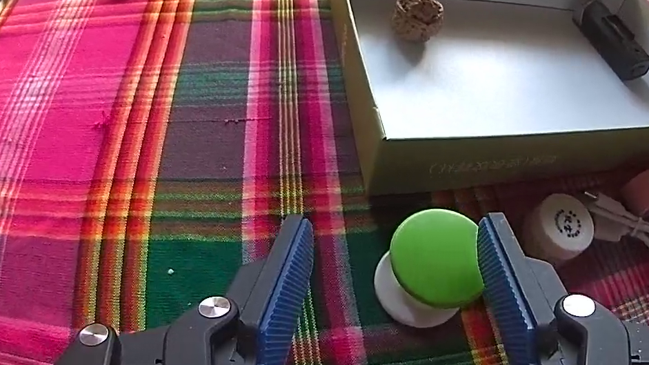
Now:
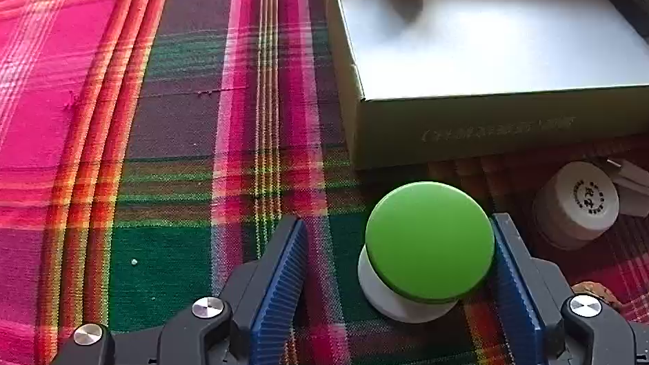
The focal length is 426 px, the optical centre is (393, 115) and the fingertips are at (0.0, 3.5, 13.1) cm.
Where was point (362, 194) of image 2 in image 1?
[374, 216]
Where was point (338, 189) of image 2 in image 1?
[354, 212]
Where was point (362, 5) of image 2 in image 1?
[372, 47]
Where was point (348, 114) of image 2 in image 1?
[366, 148]
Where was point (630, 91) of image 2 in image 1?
[609, 133]
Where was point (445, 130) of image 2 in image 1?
[449, 165]
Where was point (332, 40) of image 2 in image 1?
[347, 79]
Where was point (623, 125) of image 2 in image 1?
[601, 162]
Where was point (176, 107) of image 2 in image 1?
[205, 133]
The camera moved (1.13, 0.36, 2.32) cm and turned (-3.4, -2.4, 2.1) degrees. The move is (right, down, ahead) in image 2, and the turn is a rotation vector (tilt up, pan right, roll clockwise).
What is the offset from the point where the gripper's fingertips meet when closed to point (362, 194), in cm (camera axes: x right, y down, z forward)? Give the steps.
Match in image 1: (374, 216)
Lens distortion: small
Corrected for the turn = (374, 216) rotated by (3.4, 2.4, -2.1) degrees = (395, 190)
Parallax in x = 395 - 362 = 33 px
Pixels from centre = 395 - 393 = 2 px
Depth = (focal length * move right - pixels from centre * move ahead) / parallax = (426 * 1.13 - 2 * 2.32) / 33 = (481.38 - 4.64) / 33 = 476.74 / 33 = 14.4 cm
Right of the camera = (x - centre x) * depth / focal length = (362 - 393) * 14.4 / 426 = -1.0 cm
Down from the camera = (y - centre y) * depth / focal length = (194 - 115) * 14.4 / 426 = 2.7 cm
From the fingertips = (right, down, depth) - fingertips = (-1.0, 2.7, 14.4) - (0.0, 3.5, 13.1) = (-1.0, -0.8, 1.3) cm
Would the fingertips close on that exact spot? no
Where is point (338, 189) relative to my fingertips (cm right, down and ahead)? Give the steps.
Match in image 1: (354, 212)
Lens distortion: small
Corrected for the turn = (354, 212) rotated by (3.4, 2.4, -2.1) degrees = (375, 187)
Parallax in x = 375 - 338 = 37 px
Pixels from centre = 375 - 393 = -18 px
Depth = (focal length * move right - pixels from centre * move ahead) / parallax = (426 * 1.13 - (-18) * 2.32) / 37 = (481.38 - (-41.76)) / 37 = 523.14 / 37 = 14.1 cm
Right of the camera = (x - centre x) * depth / focal length = (338 - 393) * 14.1 / 426 = -1.8 cm
Down from the camera = (y - centre y) * depth / focal length = (189 - 115) * 14.1 / 426 = 2.4 cm
From the fingertips = (right, down, depth) - fingertips = (-1.8, 2.4, 14.1) - (0.0, 3.5, 13.1) = (-1.8, -1.1, 1.0) cm
Would the fingertips close on that exact spot? maybe
